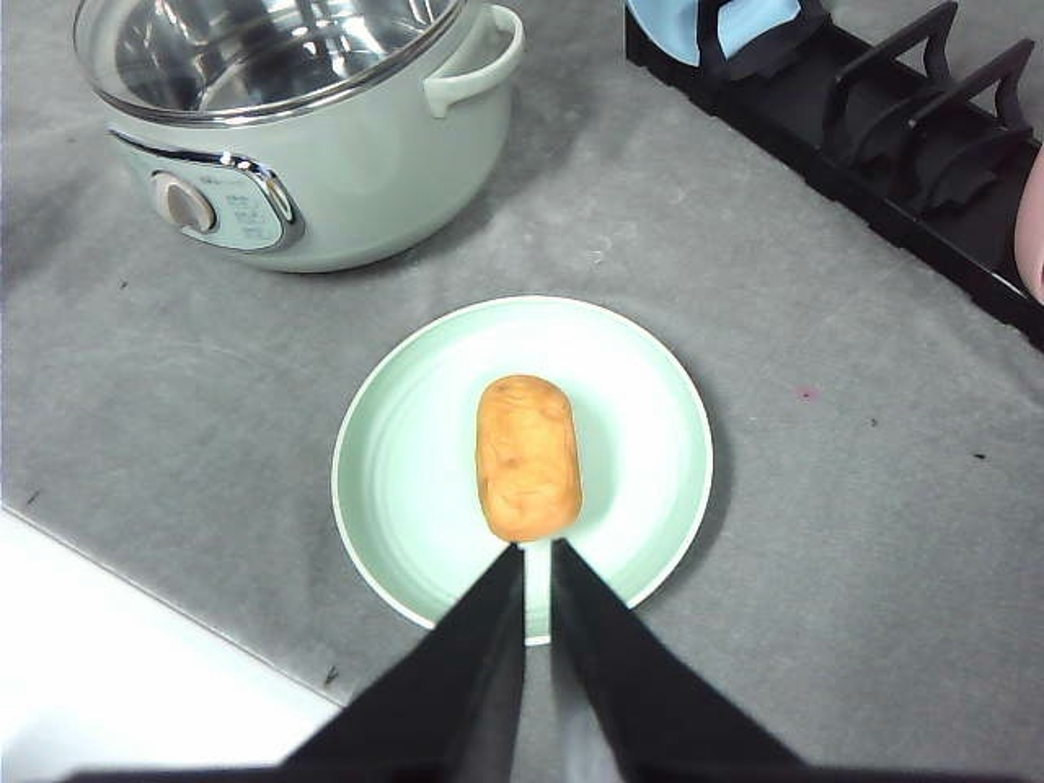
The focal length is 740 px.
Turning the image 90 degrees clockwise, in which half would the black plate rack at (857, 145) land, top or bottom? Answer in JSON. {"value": "bottom"}
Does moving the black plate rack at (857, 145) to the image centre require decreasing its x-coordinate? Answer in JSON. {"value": "yes"}
